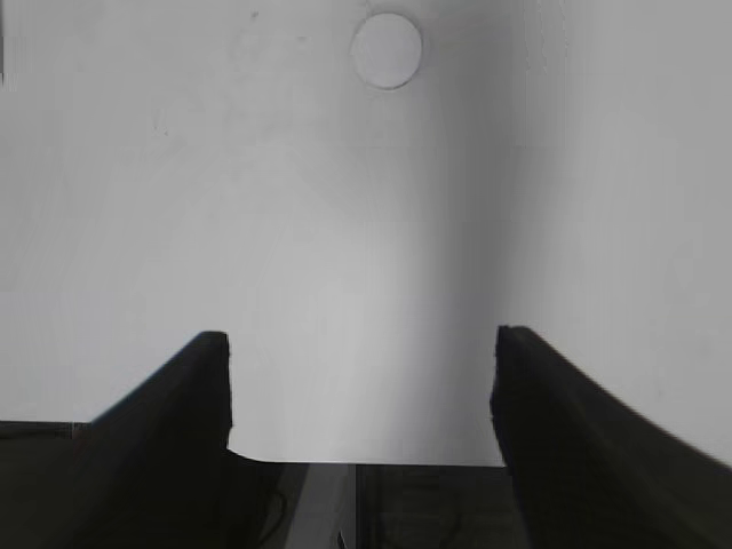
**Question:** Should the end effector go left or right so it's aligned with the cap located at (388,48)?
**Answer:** Right

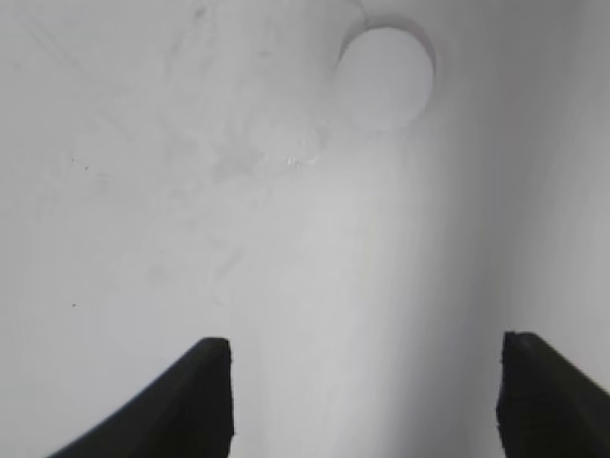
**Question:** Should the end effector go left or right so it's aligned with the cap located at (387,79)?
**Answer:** Right

